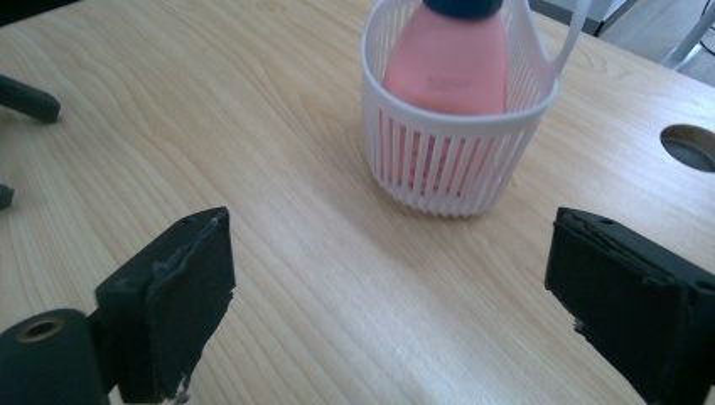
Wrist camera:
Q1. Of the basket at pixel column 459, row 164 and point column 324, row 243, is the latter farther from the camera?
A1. Yes

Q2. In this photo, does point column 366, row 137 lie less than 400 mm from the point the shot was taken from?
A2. Yes

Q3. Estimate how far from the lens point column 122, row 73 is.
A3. 332 mm

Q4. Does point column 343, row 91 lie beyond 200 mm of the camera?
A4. Yes

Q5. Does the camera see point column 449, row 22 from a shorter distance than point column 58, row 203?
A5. Yes

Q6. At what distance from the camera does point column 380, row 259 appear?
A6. 223 mm

